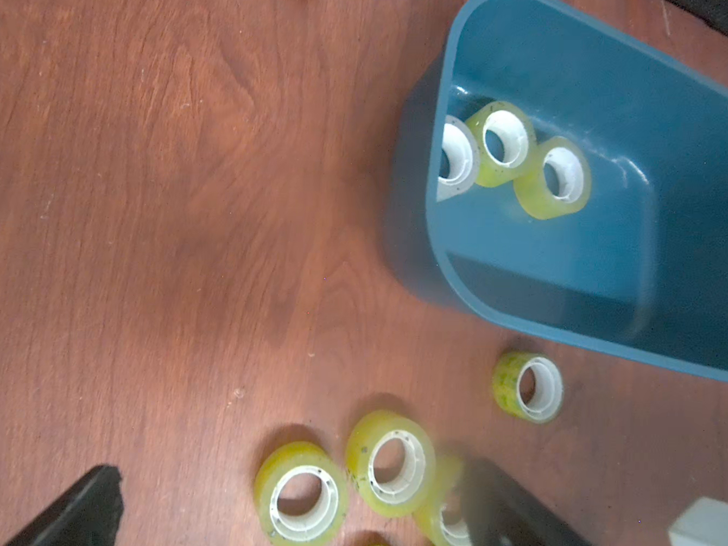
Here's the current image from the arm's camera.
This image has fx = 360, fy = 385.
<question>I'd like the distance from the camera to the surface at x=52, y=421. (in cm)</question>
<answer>around 15.3 centimetres</answer>
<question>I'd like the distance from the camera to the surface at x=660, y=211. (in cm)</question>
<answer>around 32.5 centimetres</answer>
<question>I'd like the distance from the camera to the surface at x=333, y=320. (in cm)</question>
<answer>around 21.8 centimetres</answer>
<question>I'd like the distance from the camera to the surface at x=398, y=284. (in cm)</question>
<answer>around 23.8 centimetres</answer>
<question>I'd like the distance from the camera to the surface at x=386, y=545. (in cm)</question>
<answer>around 22.2 centimetres</answer>
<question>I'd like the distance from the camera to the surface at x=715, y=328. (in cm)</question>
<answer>around 28.2 centimetres</answer>
